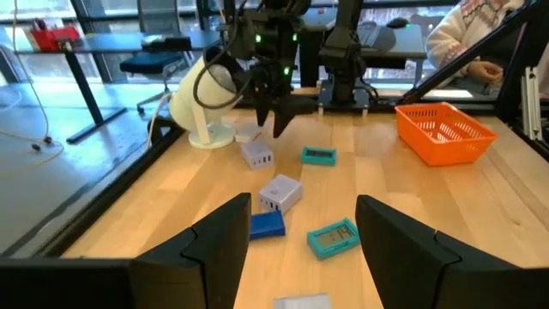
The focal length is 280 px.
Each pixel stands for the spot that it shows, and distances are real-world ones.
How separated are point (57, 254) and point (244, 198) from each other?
0.39 m

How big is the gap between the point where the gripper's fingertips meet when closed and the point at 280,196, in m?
0.29

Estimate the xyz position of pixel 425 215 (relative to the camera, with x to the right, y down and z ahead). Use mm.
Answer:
(209, 82, 388)

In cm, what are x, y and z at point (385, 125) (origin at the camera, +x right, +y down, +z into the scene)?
(24.4, -7.1, 62.4)

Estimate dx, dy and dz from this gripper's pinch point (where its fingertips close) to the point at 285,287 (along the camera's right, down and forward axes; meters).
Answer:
(-0.001, 0.126, 0.199)

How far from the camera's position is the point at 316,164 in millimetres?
509

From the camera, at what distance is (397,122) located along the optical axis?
572 millimetres

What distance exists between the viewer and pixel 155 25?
271.8cm

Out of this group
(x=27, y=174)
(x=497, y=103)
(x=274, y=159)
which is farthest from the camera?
(x=27, y=174)

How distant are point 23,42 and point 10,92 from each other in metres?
1.96

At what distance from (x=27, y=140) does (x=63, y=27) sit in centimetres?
116.7

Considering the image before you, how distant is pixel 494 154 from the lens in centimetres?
51.0

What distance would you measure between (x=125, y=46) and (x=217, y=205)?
2021 millimetres

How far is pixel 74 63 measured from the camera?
2.39 metres

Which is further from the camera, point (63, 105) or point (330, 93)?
point (63, 105)

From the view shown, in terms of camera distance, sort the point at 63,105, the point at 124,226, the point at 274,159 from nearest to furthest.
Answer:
the point at 124,226
the point at 274,159
the point at 63,105

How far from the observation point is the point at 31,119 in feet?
9.70

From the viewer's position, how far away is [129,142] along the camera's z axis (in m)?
2.46

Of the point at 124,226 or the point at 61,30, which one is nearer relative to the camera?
the point at 124,226

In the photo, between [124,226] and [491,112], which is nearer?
[124,226]

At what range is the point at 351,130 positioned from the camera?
0.62 metres

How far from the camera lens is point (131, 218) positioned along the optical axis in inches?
16.32

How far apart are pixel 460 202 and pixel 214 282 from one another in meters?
0.45

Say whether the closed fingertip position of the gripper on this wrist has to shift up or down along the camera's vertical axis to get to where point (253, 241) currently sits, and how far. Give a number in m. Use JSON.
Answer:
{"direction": "down", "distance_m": 0.092}

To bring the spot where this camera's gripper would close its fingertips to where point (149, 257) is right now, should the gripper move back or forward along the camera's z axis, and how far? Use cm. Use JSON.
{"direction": "back", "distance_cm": 5.1}

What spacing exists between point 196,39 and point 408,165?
2.02 meters

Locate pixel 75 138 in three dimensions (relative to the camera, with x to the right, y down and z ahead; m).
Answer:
(-1.839, -0.170, 2.505)
